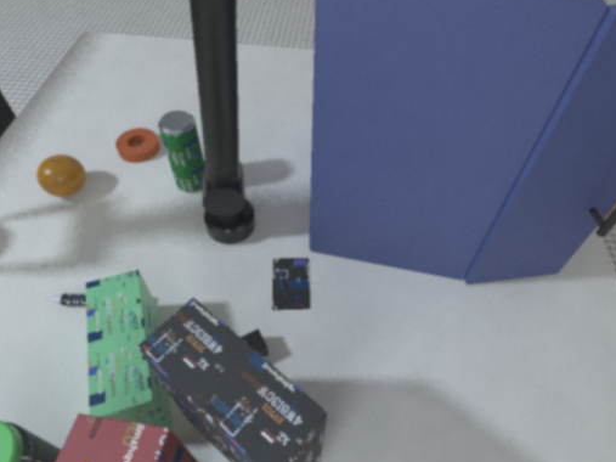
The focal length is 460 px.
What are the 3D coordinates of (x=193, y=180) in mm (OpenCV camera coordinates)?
(-183, -81, 739)

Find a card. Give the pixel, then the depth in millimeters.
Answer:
(290, 283), 661 millimeters

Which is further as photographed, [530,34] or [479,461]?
[479,461]

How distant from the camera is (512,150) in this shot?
18.25 inches

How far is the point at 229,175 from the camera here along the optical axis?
0.61 metres

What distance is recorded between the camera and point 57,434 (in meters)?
0.54

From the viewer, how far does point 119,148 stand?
2.615 ft

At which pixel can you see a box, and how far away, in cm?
(117, 353), 50.2 cm

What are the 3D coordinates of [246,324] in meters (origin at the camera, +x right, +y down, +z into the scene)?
(-0.083, 0.125, 0.624)

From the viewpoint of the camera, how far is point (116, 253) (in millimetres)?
691

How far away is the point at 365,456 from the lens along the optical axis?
52.7 cm

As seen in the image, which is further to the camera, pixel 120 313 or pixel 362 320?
pixel 362 320

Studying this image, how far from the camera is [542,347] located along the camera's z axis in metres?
0.61

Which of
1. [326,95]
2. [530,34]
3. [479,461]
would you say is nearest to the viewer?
[530,34]

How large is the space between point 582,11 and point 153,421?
0.57 m

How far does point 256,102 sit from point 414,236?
18.50 inches

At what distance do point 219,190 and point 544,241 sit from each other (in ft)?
1.44

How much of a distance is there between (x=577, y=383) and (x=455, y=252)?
22.5 cm

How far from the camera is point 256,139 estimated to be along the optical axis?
2.775ft

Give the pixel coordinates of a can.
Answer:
(182, 150)
